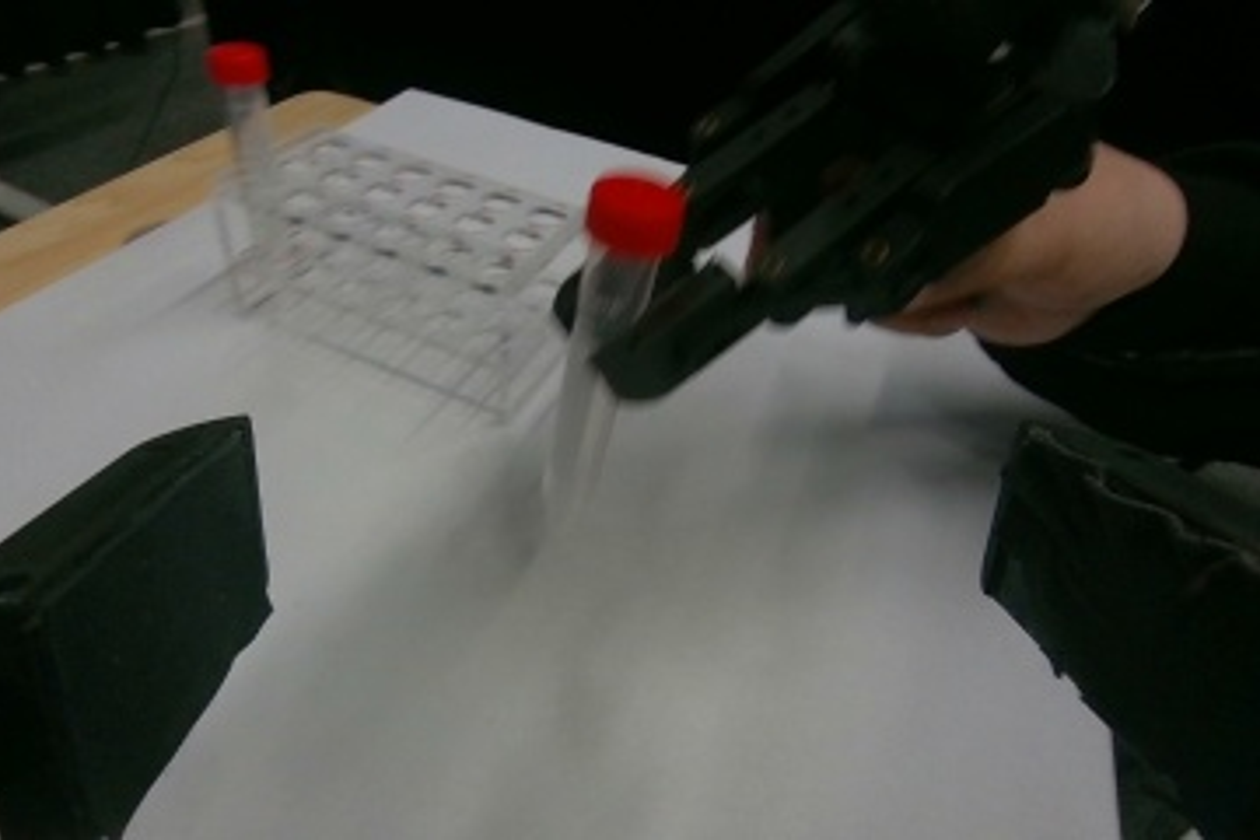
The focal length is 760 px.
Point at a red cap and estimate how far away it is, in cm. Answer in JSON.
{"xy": [638, 204], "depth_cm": 16.5}
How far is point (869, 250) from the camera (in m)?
0.173
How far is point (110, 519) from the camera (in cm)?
6.4
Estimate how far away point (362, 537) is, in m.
0.290
